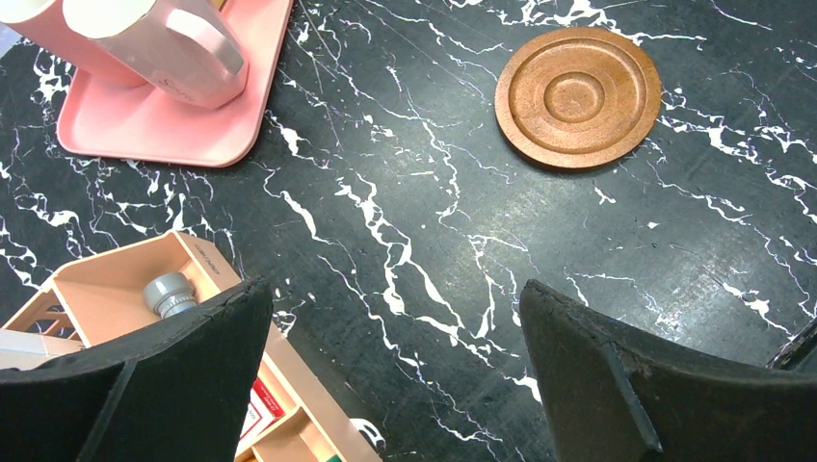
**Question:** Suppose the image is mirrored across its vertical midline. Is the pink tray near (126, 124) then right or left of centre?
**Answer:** right

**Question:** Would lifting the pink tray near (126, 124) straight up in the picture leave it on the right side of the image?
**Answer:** no

